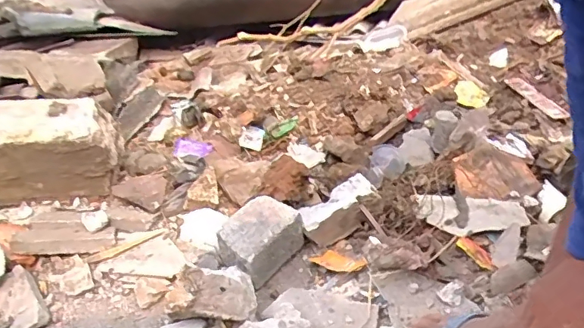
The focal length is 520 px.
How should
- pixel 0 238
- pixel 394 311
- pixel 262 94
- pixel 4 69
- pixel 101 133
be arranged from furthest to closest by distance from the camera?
pixel 4 69
pixel 262 94
pixel 101 133
pixel 0 238
pixel 394 311

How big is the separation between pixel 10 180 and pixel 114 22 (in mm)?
1192

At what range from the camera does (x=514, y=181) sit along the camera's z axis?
951mm

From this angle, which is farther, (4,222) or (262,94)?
(262,94)

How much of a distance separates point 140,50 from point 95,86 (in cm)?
59.1

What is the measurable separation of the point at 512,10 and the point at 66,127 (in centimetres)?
112.3

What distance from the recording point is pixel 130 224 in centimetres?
102.9

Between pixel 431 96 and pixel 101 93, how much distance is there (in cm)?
88.0

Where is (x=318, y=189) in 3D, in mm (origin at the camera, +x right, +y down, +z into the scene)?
(54, 52, 1070)

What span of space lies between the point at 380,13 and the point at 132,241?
105.8 centimetres

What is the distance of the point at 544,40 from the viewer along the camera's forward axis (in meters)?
1.211

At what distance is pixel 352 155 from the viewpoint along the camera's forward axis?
41.21 inches

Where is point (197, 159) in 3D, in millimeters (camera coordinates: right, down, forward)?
(-217, -11, 1190)

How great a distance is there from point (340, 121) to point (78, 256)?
0.609 m

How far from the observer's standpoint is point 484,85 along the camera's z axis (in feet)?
3.975

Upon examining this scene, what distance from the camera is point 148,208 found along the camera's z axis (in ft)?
3.463

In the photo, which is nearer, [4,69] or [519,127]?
[519,127]

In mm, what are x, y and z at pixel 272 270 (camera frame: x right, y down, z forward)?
(-34, 186, 900)

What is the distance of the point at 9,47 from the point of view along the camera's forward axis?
1.684 m

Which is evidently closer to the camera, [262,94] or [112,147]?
[112,147]

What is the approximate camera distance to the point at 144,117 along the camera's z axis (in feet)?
4.808

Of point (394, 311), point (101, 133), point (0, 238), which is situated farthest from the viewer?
point (101, 133)

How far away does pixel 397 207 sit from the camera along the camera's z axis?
3.091ft
